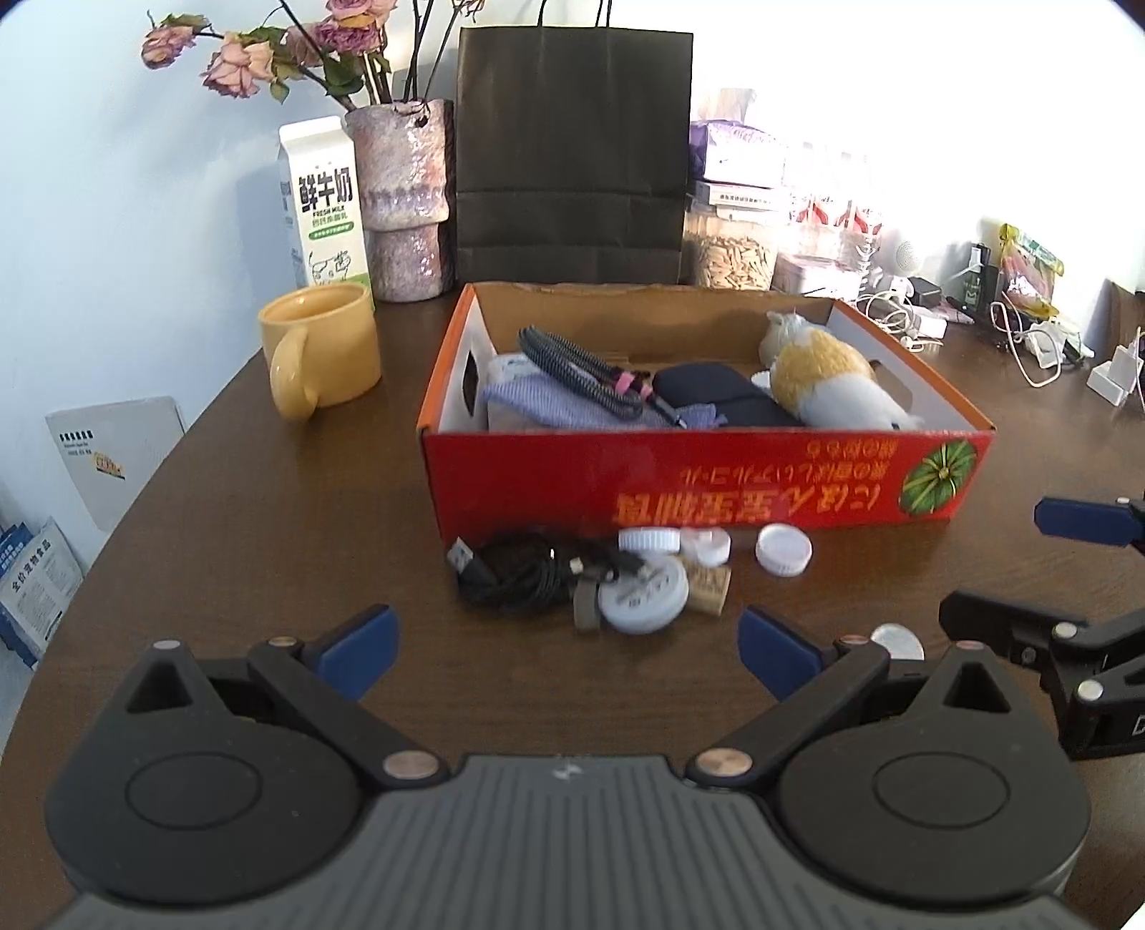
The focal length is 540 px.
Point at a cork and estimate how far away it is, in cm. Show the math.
Pixel: (708, 591)
Endpoints: (695, 612), (705, 567)
Size in pixels = √((705 - 695)² + (612 - 567)²) = 46 px
Physical size ≈ 2.1 cm
Depth = focal length · physical size / size in pixels = 540 · 2.1 / 46 = 24.7 cm
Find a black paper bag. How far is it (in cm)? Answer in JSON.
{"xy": [572, 151], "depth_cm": 49.9}
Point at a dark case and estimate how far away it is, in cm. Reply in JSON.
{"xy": [723, 400], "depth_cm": 34.1}
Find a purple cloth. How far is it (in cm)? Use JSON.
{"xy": [543, 403], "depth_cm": 26.9}
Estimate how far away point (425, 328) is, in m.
0.521
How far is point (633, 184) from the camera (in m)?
0.520
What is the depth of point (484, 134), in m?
0.483
